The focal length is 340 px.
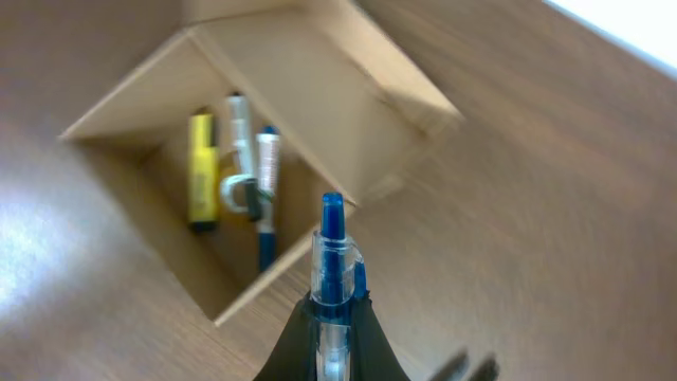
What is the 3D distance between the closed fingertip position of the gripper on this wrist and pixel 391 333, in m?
0.270

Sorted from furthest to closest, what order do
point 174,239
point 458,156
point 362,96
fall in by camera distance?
point 458,156 > point 362,96 > point 174,239

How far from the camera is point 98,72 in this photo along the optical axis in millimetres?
376

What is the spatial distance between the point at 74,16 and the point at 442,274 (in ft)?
1.611

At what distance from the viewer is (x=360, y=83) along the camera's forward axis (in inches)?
13.38

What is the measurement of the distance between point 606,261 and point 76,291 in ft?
1.764

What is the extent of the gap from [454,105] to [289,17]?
0.627ft

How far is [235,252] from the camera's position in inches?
13.68

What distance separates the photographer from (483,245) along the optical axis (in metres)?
0.342

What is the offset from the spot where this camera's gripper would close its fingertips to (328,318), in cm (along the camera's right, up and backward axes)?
(-0.2, 0.3, 0.9)

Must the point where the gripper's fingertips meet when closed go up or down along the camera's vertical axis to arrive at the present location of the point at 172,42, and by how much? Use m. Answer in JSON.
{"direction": "up", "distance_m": 0.147}

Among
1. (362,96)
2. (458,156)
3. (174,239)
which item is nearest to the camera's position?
(174,239)

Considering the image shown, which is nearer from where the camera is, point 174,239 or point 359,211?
point 174,239

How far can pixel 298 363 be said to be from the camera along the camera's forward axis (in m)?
0.063

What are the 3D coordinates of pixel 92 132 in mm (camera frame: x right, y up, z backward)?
(-198, 46, -278)

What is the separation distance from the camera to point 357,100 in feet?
1.048

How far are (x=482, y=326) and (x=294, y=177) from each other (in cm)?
23.8

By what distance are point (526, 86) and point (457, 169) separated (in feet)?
0.381

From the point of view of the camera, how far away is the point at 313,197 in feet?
1.158

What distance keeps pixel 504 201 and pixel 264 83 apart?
25.7 cm

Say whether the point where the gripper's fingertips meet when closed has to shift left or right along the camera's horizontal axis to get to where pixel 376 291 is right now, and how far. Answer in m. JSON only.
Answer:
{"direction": "right", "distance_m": 0.041}

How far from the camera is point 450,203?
34.8 cm

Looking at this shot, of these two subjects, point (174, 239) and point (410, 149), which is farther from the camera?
point (410, 149)

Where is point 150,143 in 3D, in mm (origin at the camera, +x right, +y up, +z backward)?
(-189, 47, -349)

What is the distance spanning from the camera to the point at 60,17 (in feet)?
1.260

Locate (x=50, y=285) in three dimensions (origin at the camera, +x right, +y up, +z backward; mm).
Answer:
(-297, -100, -354)
